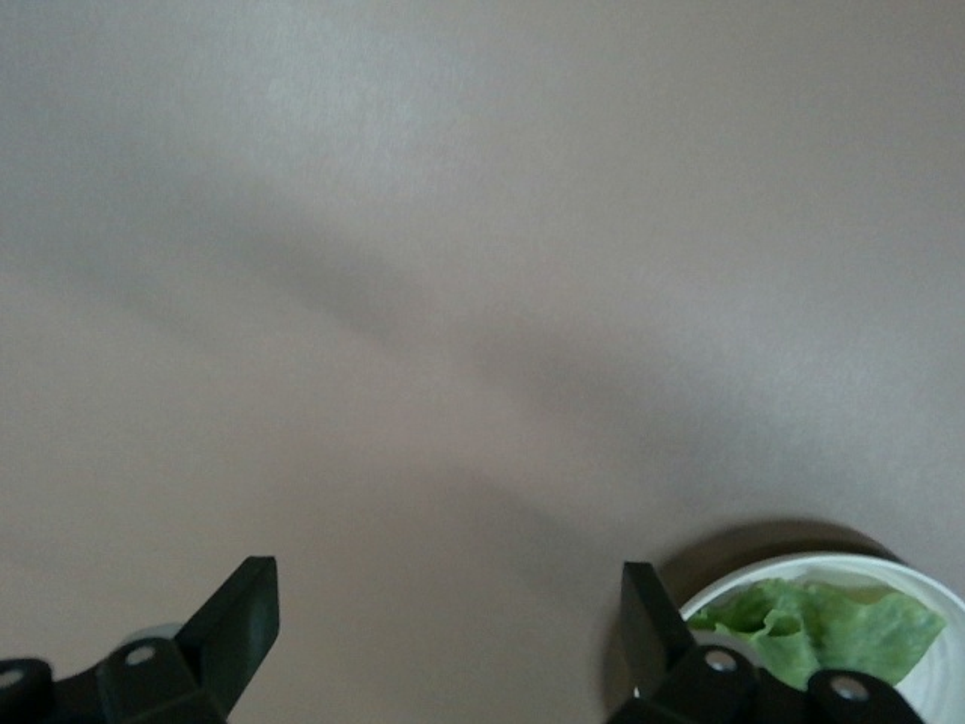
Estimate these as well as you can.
Question: wrist view, how much up or down to line the jaws with the plate located at (932, 690) in centimetres? Round it. Don't use digits.
Answer: Thirteen centimetres down.

Question: Is the plate located at (932, 690) rightward of where the gripper currently is?
Answer: Yes.

Question: Is the green lettuce located at (805, 626) at a distance of less than 47 centimetres from the tips of the gripper fingers?
Answer: Yes.

Question: How much more forward travel do the fingers need to be level with the plate located at (932, 690) in centimetres? Round it. Don't use digits.
Answer: Fifteen centimetres.

